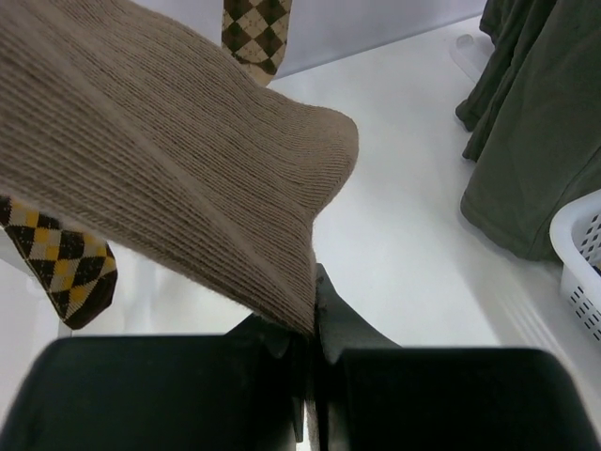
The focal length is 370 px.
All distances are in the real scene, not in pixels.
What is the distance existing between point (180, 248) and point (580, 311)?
1.183 feet

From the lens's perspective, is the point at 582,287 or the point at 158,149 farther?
the point at 582,287

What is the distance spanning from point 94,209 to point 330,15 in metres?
0.612

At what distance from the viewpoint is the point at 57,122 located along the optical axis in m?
0.055

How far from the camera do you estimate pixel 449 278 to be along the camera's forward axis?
0.375 m

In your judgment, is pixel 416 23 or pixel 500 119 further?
pixel 416 23

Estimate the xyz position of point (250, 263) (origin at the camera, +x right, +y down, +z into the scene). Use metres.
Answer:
(-0.011, 0.007, 0.073)

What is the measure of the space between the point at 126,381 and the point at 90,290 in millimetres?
292

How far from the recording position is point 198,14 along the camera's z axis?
1.707 feet

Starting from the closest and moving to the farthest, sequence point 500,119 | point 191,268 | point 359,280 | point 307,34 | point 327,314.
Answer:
point 191,268 → point 327,314 → point 500,119 → point 359,280 → point 307,34

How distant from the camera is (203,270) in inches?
2.64

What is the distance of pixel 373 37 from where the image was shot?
2.008ft

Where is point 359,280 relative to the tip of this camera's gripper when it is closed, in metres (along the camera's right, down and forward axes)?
(0.056, 0.038, 0.240)

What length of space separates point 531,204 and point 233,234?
0.307 meters

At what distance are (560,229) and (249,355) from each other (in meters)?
0.310

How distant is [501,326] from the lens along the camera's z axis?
13.42 inches

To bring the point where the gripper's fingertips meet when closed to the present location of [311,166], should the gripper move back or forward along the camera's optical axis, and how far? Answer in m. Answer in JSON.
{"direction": "back", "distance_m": 0.041}

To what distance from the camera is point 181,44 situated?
8.6 cm

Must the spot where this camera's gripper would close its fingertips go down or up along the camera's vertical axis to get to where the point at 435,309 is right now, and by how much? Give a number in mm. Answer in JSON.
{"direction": "down", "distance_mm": 63}

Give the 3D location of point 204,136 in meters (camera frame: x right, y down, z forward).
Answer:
(-0.023, -0.020, 0.082)

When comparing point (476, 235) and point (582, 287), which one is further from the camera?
point (476, 235)

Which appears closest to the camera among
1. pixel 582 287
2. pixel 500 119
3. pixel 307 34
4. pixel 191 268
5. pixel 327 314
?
pixel 191 268

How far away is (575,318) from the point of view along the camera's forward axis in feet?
1.078

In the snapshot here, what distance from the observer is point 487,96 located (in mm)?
413

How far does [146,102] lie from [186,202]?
2.5cm

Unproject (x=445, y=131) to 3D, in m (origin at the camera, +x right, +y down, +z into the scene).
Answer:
(0.186, -0.126, 0.485)

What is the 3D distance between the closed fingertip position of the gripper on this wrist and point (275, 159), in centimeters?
6.3
